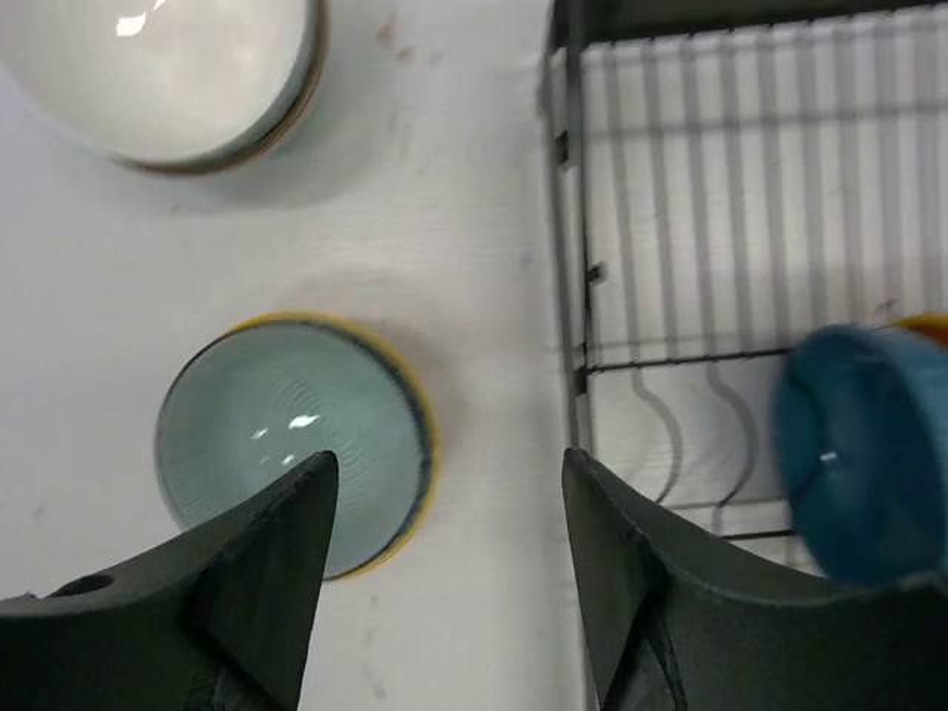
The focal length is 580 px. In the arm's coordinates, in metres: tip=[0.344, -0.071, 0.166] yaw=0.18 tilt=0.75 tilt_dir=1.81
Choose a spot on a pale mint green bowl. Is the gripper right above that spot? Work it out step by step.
Pale mint green bowl: pixel (289, 445)
Spot straight below the gripper: (479, 380)
Offset right in the image ≈ -0.099 m
Offset up in the image ≈ -0.035 m
Image right, in the arm's axes = (cos(yaw), sin(yaw)) = (cos(0.18), sin(0.18)) = (0.984, 0.179)
Image up, in the arm's axes = (-sin(yaw), cos(yaw)) = (-0.179, 0.984)
Move = offset right * image right + offset up * image up = -0.099 * (0.984, 0.179) + (-0.035) * (-0.179, 0.984) = (-0.091, -0.052) m
Target = tip + move = (0.344, -0.071) + (-0.091, -0.052) = (0.253, -0.123) m
Distance to move = sqrt((-0.091)^2 + (-0.052)^2) = 0.105 m
Lined up (within 0.02 m)? 0.105 >= 0.02, so no
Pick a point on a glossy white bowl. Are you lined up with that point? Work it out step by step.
Glossy white bowl: pixel (163, 74)
Spot straight below the gripper: (479, 380)
Offset right in the image ≈ -0.159 m
Offset up in the image ≈ 0.153 m
Image right, in the arm's axes = (cos(yaw), sin(yaw)) = (cos(0.18), sin(0.18)) = (0.984, 0.179)
Image up, in the arm's axes = (-sin(yaw), cos(yaw)) = (-0.179, 0.984)
Move = offset right * image right + offset up * image up = -0.159 * (0.984, 0.179) + 0.153 * (-0.179, 0.984) = (-0.184, 0.122) m
Target = tip + move = (0.344, -0.071) + (-0.184, 0.122) = (0.160, 0.051) m
Distance to move = sqrt((-0.184)^2 + 0.122^2) = 0.221 m
Lined up (within 0.02 m)? 0.221 >= 0.02, so no
